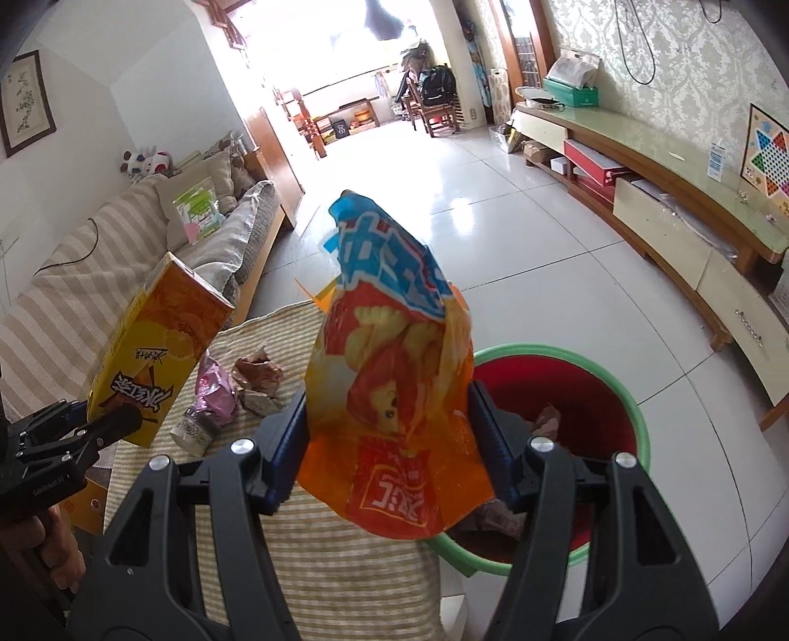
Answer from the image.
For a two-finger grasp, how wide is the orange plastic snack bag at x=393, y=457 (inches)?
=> About 2.2 in.
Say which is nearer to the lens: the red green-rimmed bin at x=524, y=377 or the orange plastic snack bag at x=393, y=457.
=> the orange plastic snack bag
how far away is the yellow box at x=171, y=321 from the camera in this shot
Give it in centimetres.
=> Its depth is about 14.9 cm.
